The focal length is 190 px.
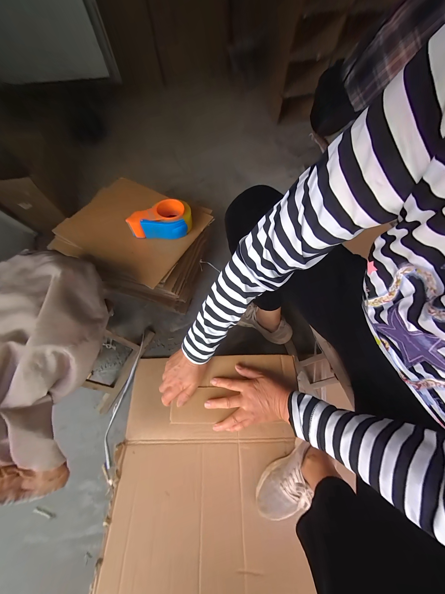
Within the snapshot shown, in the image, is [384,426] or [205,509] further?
[205,509]

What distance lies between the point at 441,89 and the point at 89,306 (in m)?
0.491

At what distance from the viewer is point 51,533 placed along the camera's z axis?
48.3 centimetres

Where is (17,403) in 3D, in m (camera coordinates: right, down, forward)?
(-0.334, 0.174, 0.316)

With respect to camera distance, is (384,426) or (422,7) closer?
(384,426)

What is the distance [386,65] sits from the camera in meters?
0.560

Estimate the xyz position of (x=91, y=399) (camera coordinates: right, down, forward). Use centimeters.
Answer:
(-42.0, 32.7, 61.9)

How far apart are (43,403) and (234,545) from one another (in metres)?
0.542

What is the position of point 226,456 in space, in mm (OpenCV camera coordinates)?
(11, 446, 540)

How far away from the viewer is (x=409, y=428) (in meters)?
0.248

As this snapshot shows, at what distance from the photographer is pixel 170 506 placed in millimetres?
493

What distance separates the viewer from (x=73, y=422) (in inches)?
22.79

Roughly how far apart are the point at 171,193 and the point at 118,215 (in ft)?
1.541

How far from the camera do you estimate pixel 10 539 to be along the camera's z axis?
18.76 inches

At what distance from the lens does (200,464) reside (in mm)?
534

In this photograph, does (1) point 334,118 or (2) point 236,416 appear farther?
(1) point 334,118

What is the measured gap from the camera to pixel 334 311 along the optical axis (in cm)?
56.2

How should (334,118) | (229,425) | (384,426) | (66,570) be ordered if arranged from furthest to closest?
(334,118) > (66,570) > (229,425) > (384,426)

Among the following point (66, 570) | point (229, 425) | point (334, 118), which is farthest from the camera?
point (334, 118)

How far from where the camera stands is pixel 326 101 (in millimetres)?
729

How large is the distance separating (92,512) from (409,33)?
59.20 inches

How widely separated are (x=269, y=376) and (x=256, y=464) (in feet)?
1.046

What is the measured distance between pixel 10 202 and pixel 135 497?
3.673 feet
